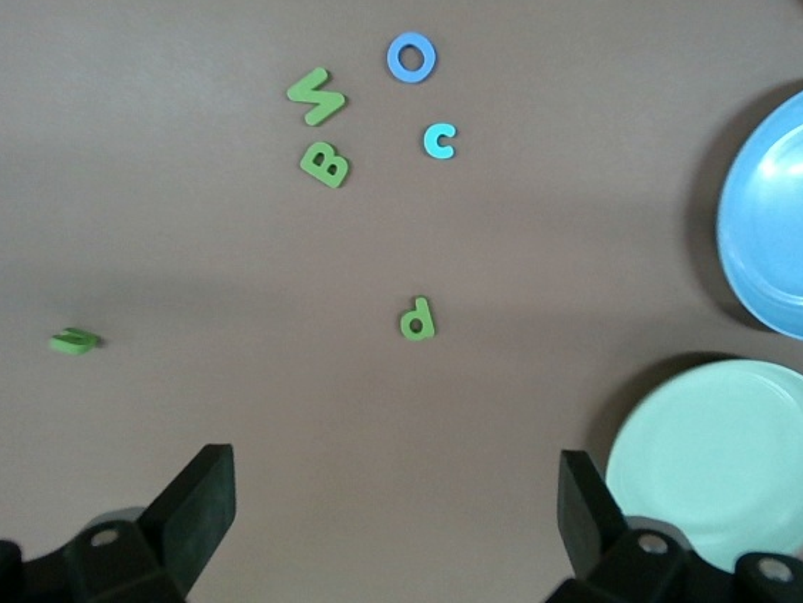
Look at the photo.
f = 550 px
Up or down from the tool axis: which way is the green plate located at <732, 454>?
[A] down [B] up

A

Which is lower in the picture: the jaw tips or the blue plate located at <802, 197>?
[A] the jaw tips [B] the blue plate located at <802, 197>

A

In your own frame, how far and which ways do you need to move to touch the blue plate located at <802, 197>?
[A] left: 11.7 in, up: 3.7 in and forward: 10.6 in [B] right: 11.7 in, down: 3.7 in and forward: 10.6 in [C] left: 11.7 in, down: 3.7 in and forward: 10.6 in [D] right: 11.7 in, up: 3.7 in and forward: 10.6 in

D

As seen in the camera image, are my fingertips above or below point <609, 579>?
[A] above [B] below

A

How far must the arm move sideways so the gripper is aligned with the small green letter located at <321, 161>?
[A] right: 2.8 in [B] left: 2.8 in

B

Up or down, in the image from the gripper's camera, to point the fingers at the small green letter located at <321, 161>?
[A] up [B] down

A

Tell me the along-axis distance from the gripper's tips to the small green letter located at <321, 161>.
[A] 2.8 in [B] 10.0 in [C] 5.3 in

B

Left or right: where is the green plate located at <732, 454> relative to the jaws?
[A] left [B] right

B

